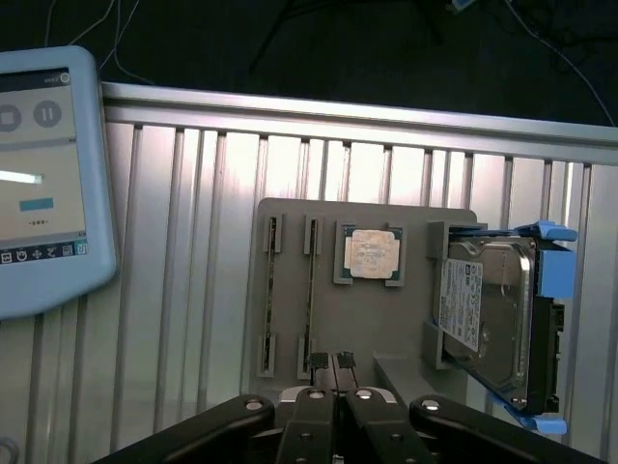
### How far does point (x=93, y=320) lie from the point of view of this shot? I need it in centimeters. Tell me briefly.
Point (x=93, y=320) sits about 35.6cm away.

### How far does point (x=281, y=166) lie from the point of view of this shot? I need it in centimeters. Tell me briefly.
Point (x=281, y=166) sits about 36.2cm away.

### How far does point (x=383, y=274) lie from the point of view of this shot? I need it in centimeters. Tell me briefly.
Point (x=383, y=274) sits about 34.3cm away.

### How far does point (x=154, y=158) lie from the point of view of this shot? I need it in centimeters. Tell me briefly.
Point (x=154, y=158) sits about 35.8cm away.

